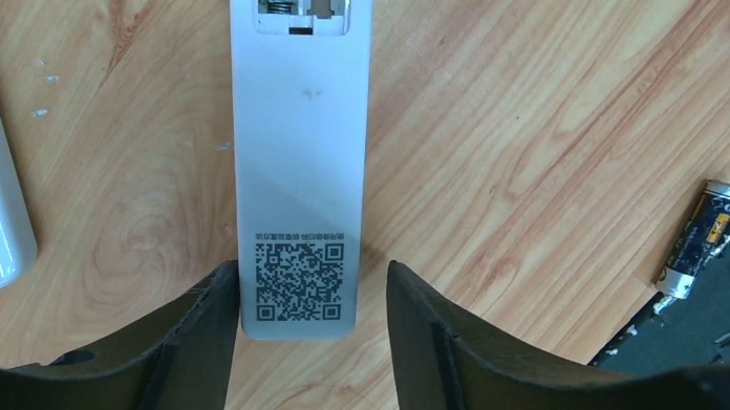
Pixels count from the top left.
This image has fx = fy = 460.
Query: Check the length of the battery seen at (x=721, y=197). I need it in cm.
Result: 4.2 cm
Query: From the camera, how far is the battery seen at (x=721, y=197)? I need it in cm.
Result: 15.0 cm
